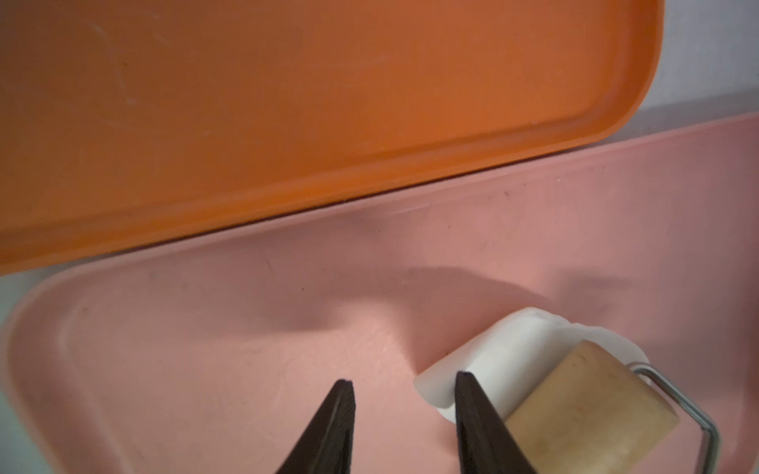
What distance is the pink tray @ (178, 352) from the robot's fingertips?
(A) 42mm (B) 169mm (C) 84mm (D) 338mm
(C)
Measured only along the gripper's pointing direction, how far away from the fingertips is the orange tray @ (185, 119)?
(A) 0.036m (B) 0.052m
(A)
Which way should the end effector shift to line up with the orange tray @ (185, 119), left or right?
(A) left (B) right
(A)
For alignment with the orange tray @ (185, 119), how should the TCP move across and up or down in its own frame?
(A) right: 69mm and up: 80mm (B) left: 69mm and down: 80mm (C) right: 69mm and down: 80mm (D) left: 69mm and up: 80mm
(D)
